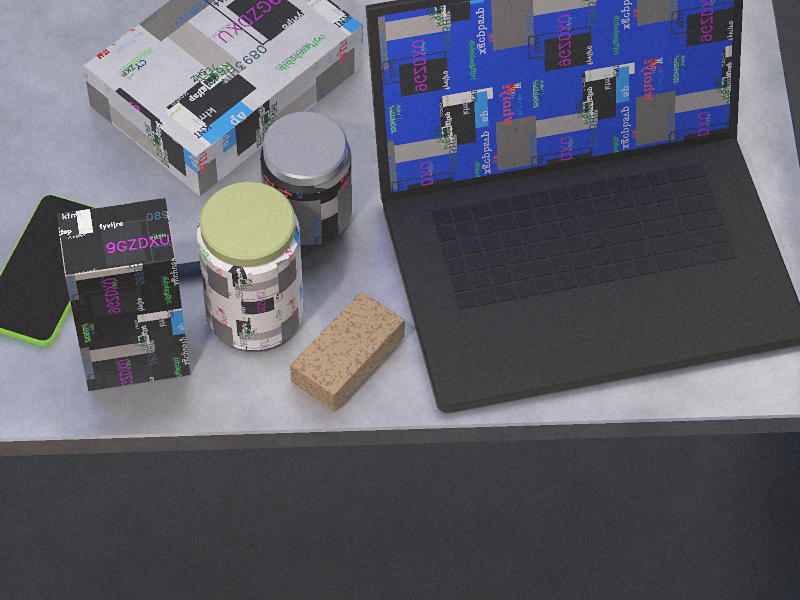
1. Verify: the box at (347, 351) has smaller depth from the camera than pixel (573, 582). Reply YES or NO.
YES
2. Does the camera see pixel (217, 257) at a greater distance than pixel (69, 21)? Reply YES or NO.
NO
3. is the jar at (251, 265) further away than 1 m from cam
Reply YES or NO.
YES
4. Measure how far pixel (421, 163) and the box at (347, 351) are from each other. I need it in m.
0.21 m
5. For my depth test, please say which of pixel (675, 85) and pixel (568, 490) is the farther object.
Pixel (568, 490)
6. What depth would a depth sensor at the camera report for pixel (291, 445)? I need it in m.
2.06 m
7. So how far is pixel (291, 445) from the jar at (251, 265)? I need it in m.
0.19 m
